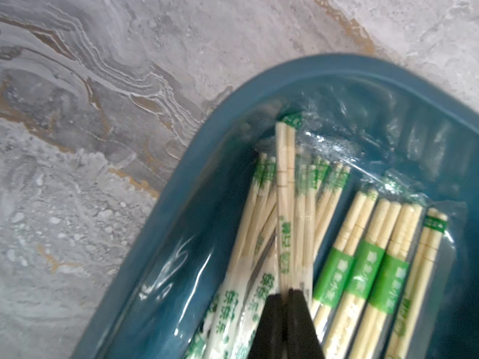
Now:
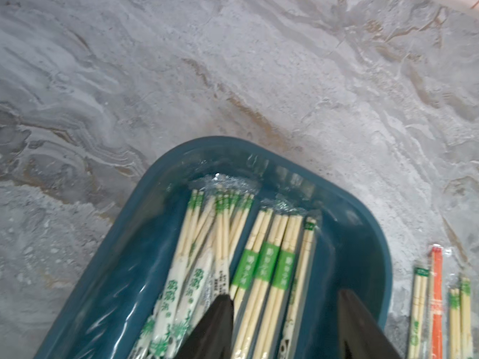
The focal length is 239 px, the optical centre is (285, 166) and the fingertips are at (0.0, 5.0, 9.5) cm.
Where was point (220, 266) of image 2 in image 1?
[302, 276]
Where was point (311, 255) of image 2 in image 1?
[437, 268]
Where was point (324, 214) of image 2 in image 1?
[469, 210]
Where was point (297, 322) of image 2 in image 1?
out of view
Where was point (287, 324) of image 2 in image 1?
out of view
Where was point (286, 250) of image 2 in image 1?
[395, 256]
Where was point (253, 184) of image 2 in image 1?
[350, 148]
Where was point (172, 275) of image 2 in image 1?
[230, 282]
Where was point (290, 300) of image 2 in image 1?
[397, 329]
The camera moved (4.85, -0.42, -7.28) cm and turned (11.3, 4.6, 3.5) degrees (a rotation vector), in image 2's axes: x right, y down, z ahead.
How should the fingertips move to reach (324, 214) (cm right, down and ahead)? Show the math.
In image 1: (469, 210)
Lens distortion: small
Without the rotation = (469, 210) rotated by (-11.3, -4.6, -3.5) degrees = (452, 246)
Disparity in x = 452 - 324 = 128 px
Pixels from centre = 452 - 285 = 167 px
Depth = (focal length * move right - pixels from centre * move ahead) / disparity = (239 * 4.85 - 167 * (-7.28)) / 128 = (1159.15 - (-1215.76)) / 128 = 2374.91 / 128 = 18.6 cm
Right of the camera: about 3.0 cm
Down from the camera: about 3.5 cm
Offset = (right, down, depth) - fingertips = (3.0, 3.5, 18.6) - (0.0, 5.0, 9.5) = (3.0, -1.5, 9.1) cm
Between the fingers? no
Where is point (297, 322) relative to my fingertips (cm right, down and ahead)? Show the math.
In image 1: out of view, so can't triangulate
Depth by eye: about 18.6 cm
Right of the camera: about 1.0 cm
Down from the camera: about 11.4 cm
Offset = (right, down, depth) - fingertips = (1.0, 11.4, 18.6) - (0.0, 5.0, 9.5) = (1.0, 6.4, 9.1) cm
Between the fingers? no
